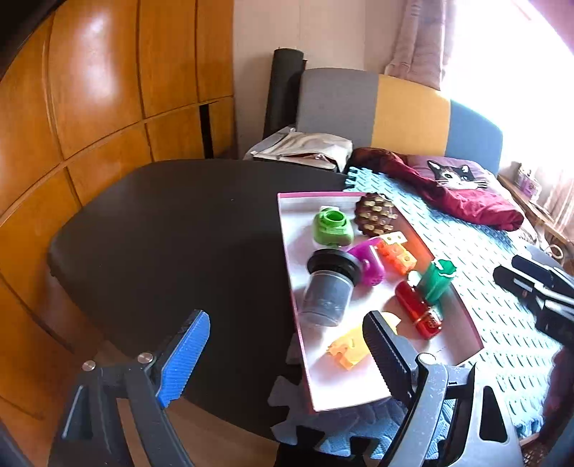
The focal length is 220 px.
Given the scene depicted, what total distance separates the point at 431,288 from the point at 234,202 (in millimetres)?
362

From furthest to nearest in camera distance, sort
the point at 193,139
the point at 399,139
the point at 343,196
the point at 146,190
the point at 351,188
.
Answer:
the point at 193,139 > the point at 399,139 > the point at 146,190 > the point at 351,188 > the point at 343,196

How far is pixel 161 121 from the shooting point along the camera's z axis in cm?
73.1

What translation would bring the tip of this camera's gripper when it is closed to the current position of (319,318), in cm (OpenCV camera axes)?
(2.9, 2.1, 4.6)

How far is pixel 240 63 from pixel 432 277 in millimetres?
1537

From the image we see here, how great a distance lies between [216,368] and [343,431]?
13.3cm

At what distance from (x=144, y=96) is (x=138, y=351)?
911 mm

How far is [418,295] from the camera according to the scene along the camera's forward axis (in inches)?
8.04

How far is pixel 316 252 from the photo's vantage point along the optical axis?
0.698ft

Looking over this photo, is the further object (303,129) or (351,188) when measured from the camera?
(303,129)

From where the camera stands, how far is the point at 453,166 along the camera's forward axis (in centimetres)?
68.8

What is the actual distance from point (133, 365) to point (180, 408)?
0.147 meters

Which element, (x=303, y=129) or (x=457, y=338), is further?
(x=303, y=129)

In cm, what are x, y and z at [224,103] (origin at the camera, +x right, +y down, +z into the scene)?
(-36.8, -90.1, 109.2)

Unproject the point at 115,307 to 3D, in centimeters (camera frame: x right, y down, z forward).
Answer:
(-24.0, 8.0, 23.7)

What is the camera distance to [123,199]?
1.541 feet

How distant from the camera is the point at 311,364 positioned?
178mm

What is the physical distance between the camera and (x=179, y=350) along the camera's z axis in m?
0.077

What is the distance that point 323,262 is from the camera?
0.206 metres

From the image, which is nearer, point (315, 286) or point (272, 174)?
point (315, 286)

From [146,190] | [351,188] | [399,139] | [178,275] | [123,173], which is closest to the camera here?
[178,275]

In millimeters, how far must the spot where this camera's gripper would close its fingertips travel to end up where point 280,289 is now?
131

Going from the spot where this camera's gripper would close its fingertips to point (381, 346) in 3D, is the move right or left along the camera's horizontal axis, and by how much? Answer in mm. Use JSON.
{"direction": "right", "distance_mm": 44}

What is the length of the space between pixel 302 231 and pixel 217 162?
16.61 inches

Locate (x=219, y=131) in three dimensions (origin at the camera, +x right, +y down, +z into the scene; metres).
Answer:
(-0.388, -0.709, 1.135)

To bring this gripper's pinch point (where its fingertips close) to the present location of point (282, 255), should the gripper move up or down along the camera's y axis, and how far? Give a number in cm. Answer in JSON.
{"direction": "up", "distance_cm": 2.9}

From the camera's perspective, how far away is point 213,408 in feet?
0.515
